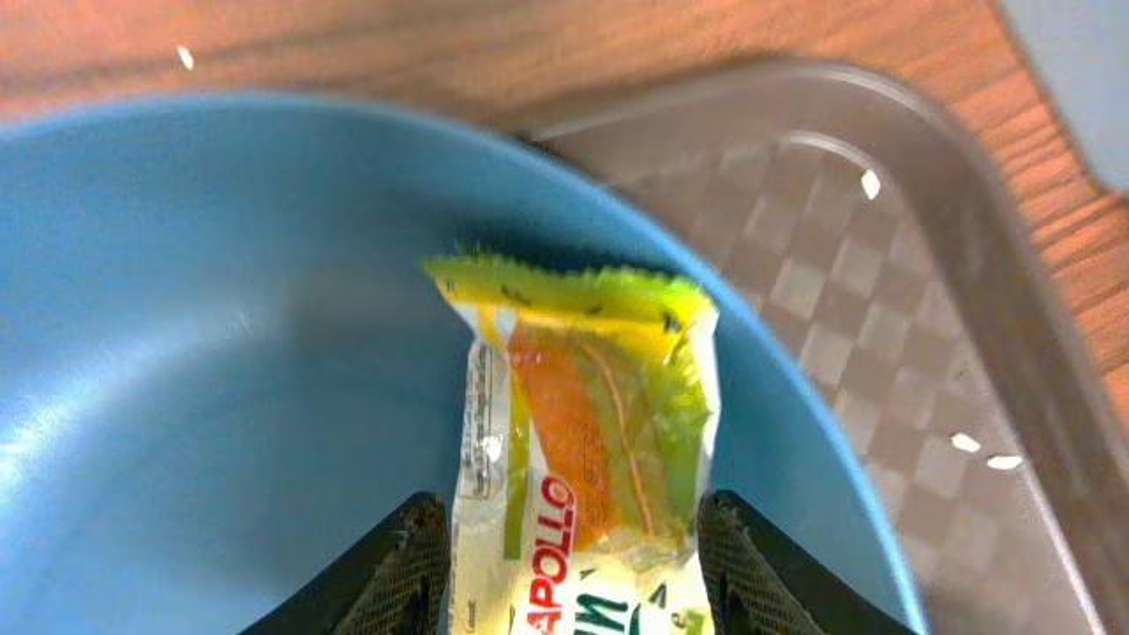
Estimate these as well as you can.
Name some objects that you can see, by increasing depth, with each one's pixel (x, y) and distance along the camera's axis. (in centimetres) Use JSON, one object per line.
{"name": "blue plastic basin", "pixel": [226, 353], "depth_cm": 12.3}
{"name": "brown plastic tray", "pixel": [870, 231], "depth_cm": 15.0}

